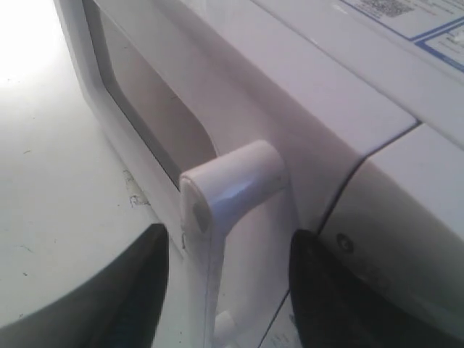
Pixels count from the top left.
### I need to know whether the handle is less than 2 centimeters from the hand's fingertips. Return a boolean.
False

